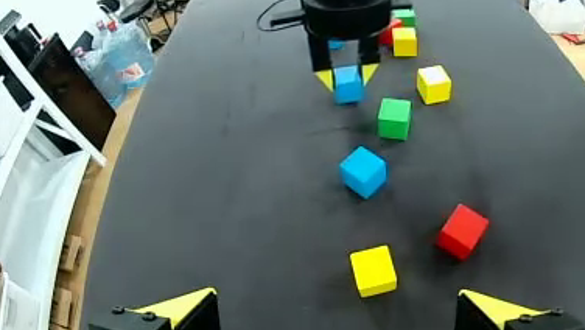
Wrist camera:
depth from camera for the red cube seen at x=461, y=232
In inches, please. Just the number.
9.7
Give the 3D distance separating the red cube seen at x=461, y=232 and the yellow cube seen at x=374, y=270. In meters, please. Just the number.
0.076
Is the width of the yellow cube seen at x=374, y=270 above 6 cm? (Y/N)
N
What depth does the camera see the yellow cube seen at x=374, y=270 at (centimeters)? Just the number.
24.2
